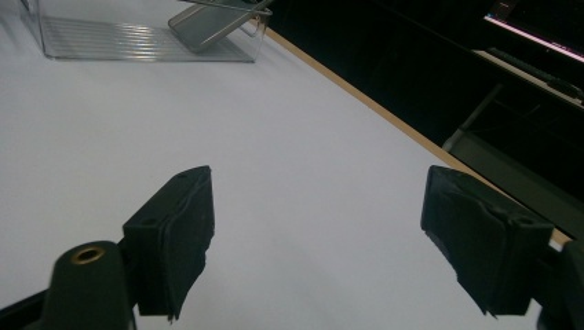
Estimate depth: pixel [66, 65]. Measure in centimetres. 27.6 cm.
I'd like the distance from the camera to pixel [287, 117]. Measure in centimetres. Around 35.1 cm.
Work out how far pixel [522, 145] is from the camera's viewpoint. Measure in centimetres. Depth: 152.5 cm.
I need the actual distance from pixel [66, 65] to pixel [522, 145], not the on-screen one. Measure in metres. Around 1.873 m, point to point.
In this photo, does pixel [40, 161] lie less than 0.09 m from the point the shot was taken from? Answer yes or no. no
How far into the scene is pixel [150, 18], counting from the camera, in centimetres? Approximately 41.0 cm.
